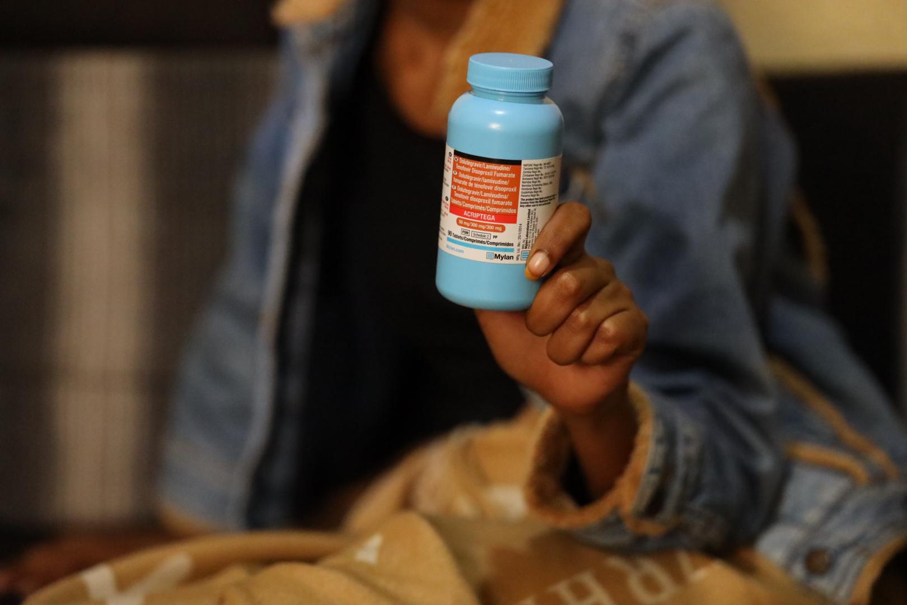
**Question:** What distance is the white prescription label from the camera at? No need to be exact. Answer in a sentence.
**Answer:** That's 67 cm.

**Question:** distance camera the surface at x=512, y=219
No need to be exact. Answer in a sentence.
**Answer:** It's 67 cm away.

**Question:** Does the surface at x=636, y=103 appear deeper in the image than the blue bottle cap?
**Answer:** Yes

